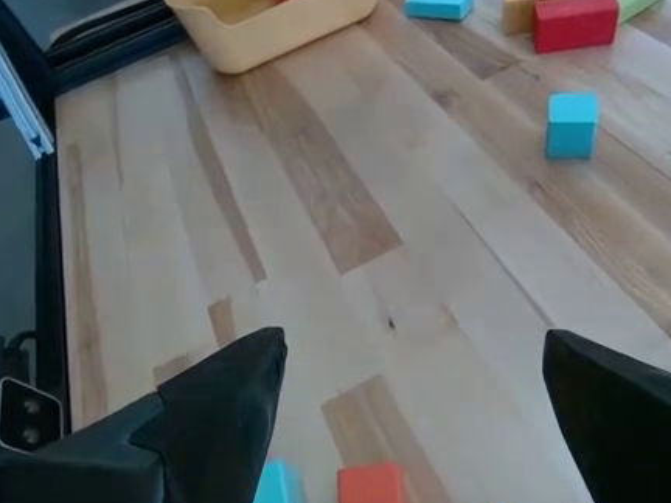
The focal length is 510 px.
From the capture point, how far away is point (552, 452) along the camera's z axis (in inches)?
8.99

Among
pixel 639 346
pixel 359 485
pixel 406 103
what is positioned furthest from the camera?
pixel 406 103

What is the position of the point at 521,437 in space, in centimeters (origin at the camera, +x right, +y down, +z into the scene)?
(9.0, 9.0, 23.7)

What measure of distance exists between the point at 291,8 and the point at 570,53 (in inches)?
10.13

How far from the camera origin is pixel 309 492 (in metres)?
0.25

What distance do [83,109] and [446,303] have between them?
47.5 cm

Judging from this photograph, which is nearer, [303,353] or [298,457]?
[298,457]

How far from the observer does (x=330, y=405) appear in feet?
0.90

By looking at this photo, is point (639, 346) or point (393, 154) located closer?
point (639, 346)

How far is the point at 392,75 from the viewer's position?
0.45 metres

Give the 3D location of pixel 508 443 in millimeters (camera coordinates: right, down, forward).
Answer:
(84, 93, 237)

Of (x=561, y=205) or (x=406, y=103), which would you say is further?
(x=406, y=103)

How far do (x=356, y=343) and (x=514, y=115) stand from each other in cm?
21.9

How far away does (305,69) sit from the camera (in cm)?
49.7

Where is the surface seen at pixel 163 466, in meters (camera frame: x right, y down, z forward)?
(-0.020, 0.025, 0.060)

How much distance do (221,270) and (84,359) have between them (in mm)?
106

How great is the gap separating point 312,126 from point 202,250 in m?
0.14

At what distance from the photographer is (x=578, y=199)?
1.032 ft

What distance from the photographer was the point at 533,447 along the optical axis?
0.761 ft

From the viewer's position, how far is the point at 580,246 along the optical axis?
29.3 cm

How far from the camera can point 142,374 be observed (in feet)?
1.06

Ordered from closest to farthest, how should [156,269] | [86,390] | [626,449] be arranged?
[626,449] → [86,390] → [156,269]

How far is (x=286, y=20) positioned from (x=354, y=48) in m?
0.07
